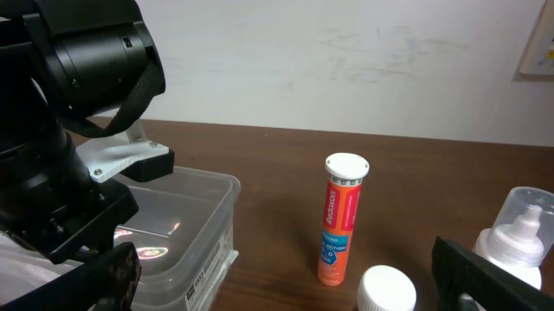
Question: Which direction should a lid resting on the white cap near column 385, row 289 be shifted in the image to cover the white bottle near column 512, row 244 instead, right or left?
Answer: right

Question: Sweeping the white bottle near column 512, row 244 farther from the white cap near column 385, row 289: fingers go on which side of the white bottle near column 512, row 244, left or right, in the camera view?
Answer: left

